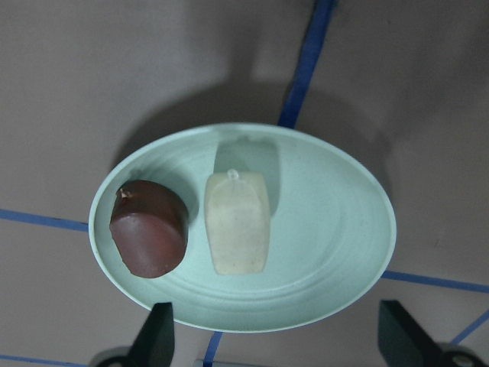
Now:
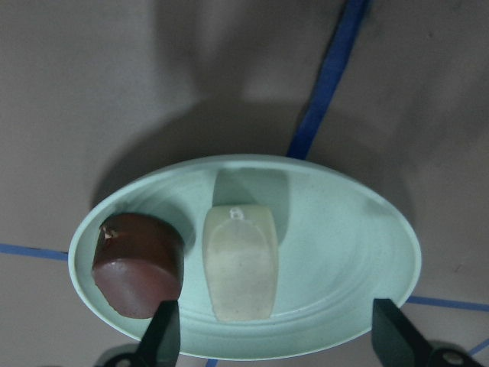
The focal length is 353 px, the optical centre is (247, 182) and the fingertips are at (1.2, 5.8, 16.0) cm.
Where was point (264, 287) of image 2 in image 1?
[257, 241]
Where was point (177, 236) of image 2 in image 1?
[183, 205]
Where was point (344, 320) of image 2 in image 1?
[334, 291]
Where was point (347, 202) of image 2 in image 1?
[330, 173]
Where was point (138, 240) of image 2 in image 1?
[150, 200]
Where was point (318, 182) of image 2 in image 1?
[304, 152]
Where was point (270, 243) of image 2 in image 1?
[262, 199]
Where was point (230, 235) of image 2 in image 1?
[227, 192]
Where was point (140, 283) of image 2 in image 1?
[151, 237]
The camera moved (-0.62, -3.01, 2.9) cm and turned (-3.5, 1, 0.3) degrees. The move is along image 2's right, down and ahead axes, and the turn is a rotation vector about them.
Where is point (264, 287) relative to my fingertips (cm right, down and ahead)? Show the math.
Match in image 1: (257, 241)
Lens distortion: small
Corrected for the turn = (257, 241) rotated by (3.5, -1, -0.3) degrees = (251, 219)
Shift in y = 219 - 287 = -68 px
Pixels from centre = 219 - 182 = 37 px
Depth = (focal length * move down - pixels from centre * move ahead) / shift = (353 * (-3.01) - 37 * 2.9) / (-68) = (-1062.53 - 107.3) / (-68) = -1169.83 / (-68) = 17.2 cm
Right of the camera = (x - centre x) * depth / focal length = (264 - 247) * 17.2 / 353 = 0.8 cm
Down from the camera = (y - centre y) * depth / focal length = (287 - 182) * 17.2 / 353 = 5.1 cm
Offset = (right, down, depth) - fingertips = (0.8, 5.1, 17.2) - (1.2, 5.8, 16.0) = (-0.4, -0.7, 1.2) cm
Is that point where the fingertips would close? maybe
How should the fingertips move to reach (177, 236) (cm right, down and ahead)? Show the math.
Match in image 1: (183, 205)
Lens distortion: small
Corrected for the turn = (183, 205) rotated by (3.5, -1, -0.3) degrees = (177, 184)
Shift in y = 184 - 236 = -52 px
Pixels from centre = 184 - 182 = 2 px
Depth = (focal length * move down - pixels from centre * move ahead) / shift = (353 * (-3.01) - 2 * 2.9) / (-52) = (-1062.53 - 5.8) / (-52) = -1068.33 / (-52) = 20.5 cm
Right of the camera = (x - centre x) * depth / focal length = (177 - 247) * 20.5 / 353 = -4.1 cm
Down from the camera = (y - centre y) * depth / focal length = (236 - 182) * 20.5 / 353 = 3.1 cm
Offset = (right, down, depth) - fingertips = (-4.1, 3.1, 20.5) - (1.2, 5.8, 16.0) = (-5.3, -2.7, 4.5) cm
Is that point where the fingertips would close? no
